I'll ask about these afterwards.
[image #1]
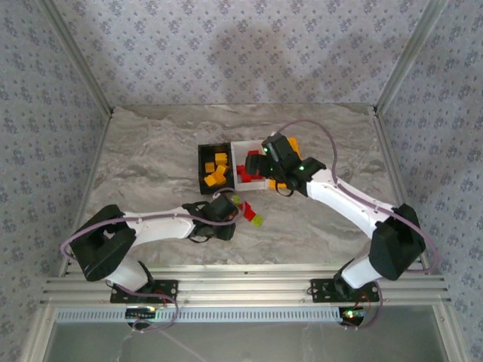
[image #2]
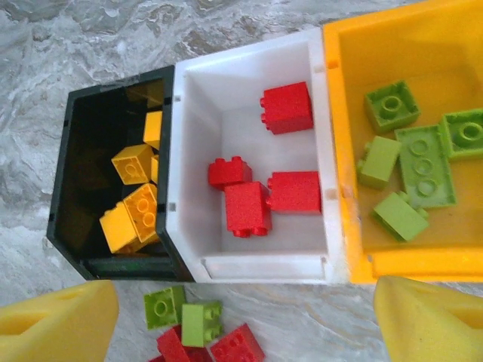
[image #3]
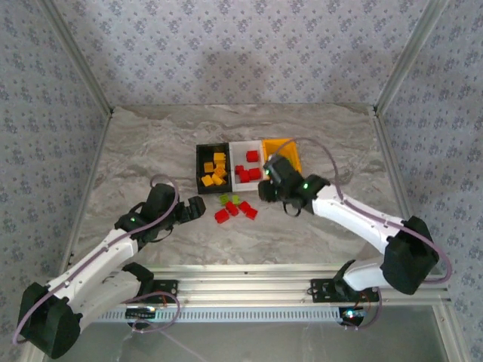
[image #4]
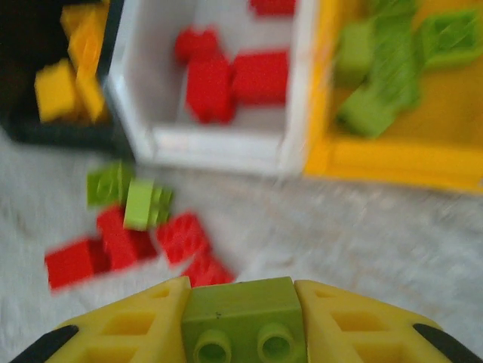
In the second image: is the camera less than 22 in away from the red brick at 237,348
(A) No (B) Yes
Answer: B
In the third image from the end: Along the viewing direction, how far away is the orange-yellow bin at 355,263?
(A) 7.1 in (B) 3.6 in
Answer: A
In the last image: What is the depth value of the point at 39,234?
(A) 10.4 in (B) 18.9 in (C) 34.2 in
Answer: A
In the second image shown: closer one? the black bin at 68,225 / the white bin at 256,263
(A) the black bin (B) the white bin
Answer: B
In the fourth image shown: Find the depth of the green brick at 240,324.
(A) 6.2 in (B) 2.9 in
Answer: B
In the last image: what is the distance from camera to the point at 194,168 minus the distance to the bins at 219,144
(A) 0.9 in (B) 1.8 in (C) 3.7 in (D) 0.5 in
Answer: B
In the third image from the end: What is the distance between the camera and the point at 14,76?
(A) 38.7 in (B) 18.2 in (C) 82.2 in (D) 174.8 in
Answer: B
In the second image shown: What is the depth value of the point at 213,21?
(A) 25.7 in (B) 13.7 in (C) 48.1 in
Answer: B
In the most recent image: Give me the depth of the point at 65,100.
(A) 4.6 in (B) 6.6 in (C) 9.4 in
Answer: C
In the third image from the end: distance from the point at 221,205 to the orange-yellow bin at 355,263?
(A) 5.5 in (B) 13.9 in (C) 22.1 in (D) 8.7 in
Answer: A
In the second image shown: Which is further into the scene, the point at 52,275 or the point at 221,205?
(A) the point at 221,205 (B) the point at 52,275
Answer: B
